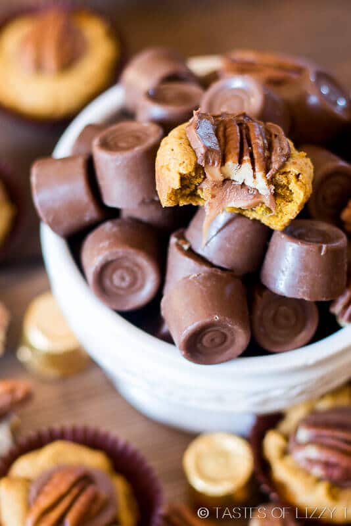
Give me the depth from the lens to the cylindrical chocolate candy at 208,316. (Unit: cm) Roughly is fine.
~22 centimeters.
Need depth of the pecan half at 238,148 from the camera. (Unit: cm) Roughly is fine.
~22 centimeters.
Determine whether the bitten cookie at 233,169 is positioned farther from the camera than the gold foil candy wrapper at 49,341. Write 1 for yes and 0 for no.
0
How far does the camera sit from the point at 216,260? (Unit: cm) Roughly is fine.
~23 centimeters.
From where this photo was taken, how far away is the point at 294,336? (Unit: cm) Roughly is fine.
~24 centimeters.
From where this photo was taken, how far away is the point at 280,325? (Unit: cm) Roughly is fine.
~24 centimeters.
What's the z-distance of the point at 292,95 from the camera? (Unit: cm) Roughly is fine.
~25 centimeters.
